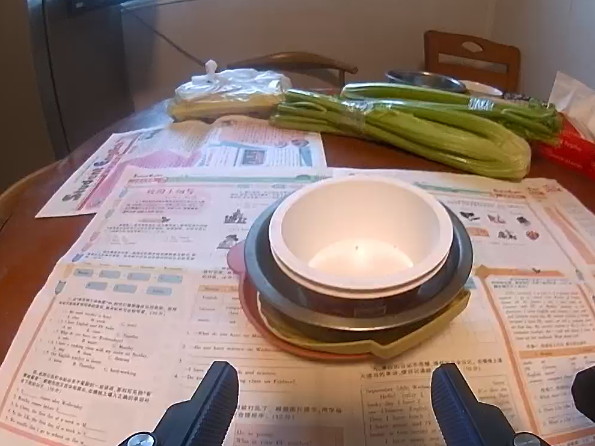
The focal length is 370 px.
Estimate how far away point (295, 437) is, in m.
0.202
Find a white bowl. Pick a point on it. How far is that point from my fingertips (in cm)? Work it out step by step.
Where the fingertips would meet: at (338, 369), depth: about 13.1 cm
White bowl: at (353, 233), depth: about 26.4 cm
Ahead = object depth - fingertip depth = 26.4 - 13.1 = 13.3 cm
Right of the fingertips: about 1.0 cm
Down from the fingertips: about -6.3 cm
Total distance = sqrt(ahead^2 + right^2 + down^2) = sqrt(13.3^2 + 1.0^2 + (-6.3)^2) = 14.8 cm
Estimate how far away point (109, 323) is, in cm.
24.9
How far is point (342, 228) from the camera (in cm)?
26.1
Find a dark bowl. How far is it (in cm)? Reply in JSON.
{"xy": [306, 307], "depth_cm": 19.5}
